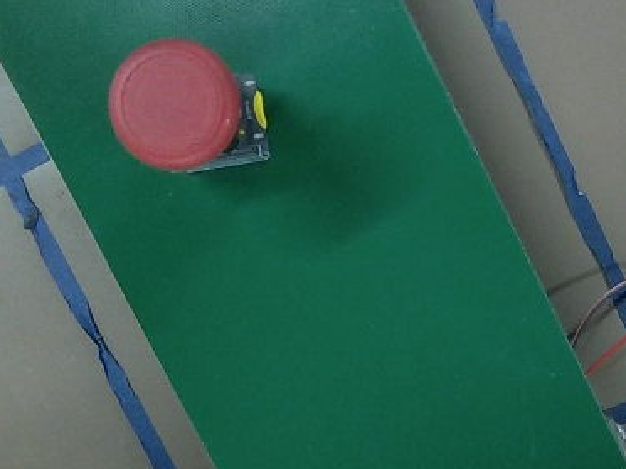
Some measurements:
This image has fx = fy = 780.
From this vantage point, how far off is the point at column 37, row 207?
The range from the camera to the point at column 37, row 207 is 15.4 inches.
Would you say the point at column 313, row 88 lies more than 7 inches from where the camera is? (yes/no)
yes
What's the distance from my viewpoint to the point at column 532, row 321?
From the lens, the point at column 532, row 321 is about 11.8 inches away.
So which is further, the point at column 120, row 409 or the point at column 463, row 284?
As for the point at column 120, row 409 and the point at column 463, row 284, the farther away is the point at column 120, row 409.
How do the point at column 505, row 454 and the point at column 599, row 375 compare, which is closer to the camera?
When the point at column 505, row 454 and the point at column 599, row 375 are compared by distance to the camera, the closer is the point at column 505, row 454.
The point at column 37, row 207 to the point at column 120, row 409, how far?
The point at column 37, row 207 and the point at column 120, row 409 are 4.2 inches apart.
